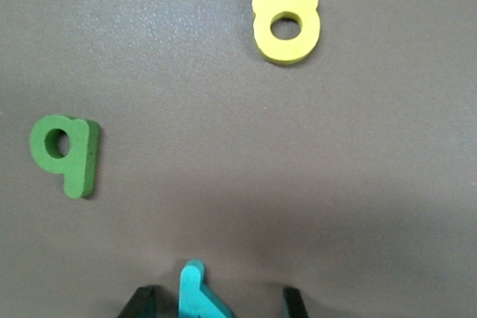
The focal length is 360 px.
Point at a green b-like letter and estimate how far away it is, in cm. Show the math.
Pixel: (77, 166)
Edges: (32, 152), (96, 160)
Span in the image = √((96 - 32)² + (160 - 152)²) = 64 px
Physical span ≈ 2.5 cm
Depth = focal length · physical span / span in the image = 360 · 2.5 / 64 = 14.1 cm
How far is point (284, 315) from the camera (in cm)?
14.6
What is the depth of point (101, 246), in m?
0.155
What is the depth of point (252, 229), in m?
0.151
